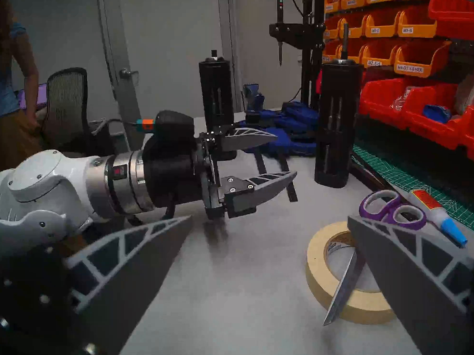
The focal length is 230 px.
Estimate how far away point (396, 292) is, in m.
0.07
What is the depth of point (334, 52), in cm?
69.2
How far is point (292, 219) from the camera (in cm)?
32.3
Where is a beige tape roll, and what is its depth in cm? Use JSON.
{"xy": [366, 307], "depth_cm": 18.0}
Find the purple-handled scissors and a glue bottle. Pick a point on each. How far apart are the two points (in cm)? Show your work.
Purple-handled scissors: at (390, 205), depth: about 28.2 cm
Glue bottle: at (419, 198), depth: about 31.8 cm
Offset in the image plane: about 6.6 cm
Depth offset = 31.8 - 28.2 = 3.6 cm
Total distance = sqrt(offset in the image plane^2 + depth offset^2) = sqrt(6.6^2 + 3.6^2) = 7.5 cm
